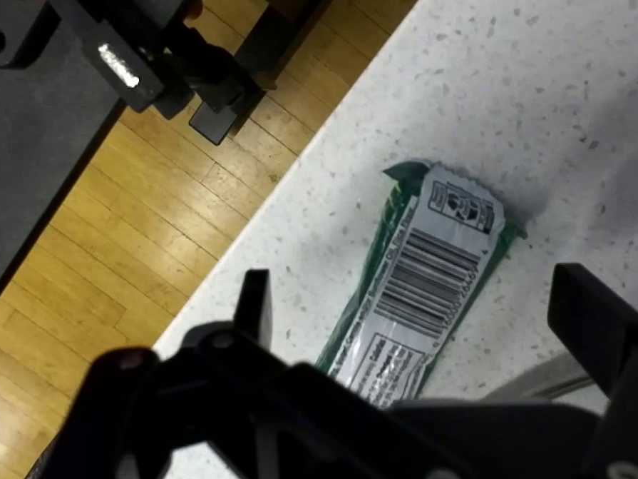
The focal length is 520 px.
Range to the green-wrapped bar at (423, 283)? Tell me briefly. Looks like 174 mm.
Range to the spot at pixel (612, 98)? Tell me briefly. Looks like 178 mm.
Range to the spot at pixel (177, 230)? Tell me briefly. Looks like 1141 mm.
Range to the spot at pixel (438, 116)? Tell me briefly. Looks like 185 mm.
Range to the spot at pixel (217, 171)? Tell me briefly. Looks like 1100 mm.
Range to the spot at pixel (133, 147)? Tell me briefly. Looks like 1102 mm.
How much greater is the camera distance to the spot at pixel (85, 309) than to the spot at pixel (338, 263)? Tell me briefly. by 1011 mm
